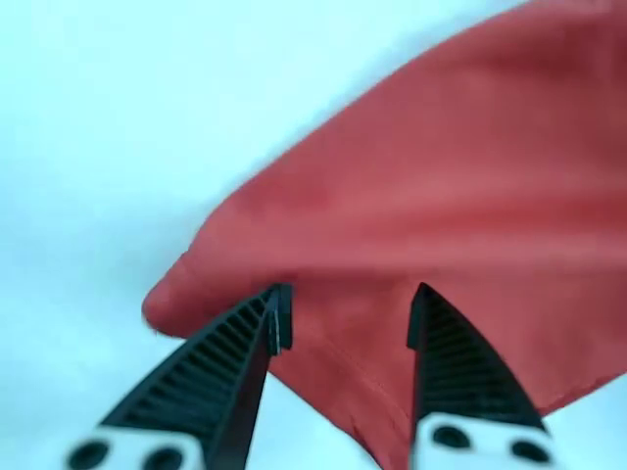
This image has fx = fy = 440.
How far back from the lens is the spot at pixel (x=394, y=48)? Answer in meters.
The depth is 0.131 meters.
The spot at pixel (x=281, y=40) vs the spot at pixel (x=47, y=231), which is nearer the lens?
It looks like the spot at pixel (x=281, y=40) is nearer.
Is the spot at pixel (x=242, y=91) out past 0.1 meters from the camera? True or false?
True
From where the camera stands, is the spot at pixel (x=338, y=33) or the spot at pixel (x=242, y=346) closer?
The spot at pixel (x=242, y=346) is nearer the lens.
the spot at pixel (x=583, y=38) further than 0.08 meters from cam
True or false?
True
Q: distance between the spot at pixel (x=242, y=346) and the spot at pixel (x=281, y=40)? Answer in meters.
About 0.087 meters apart.
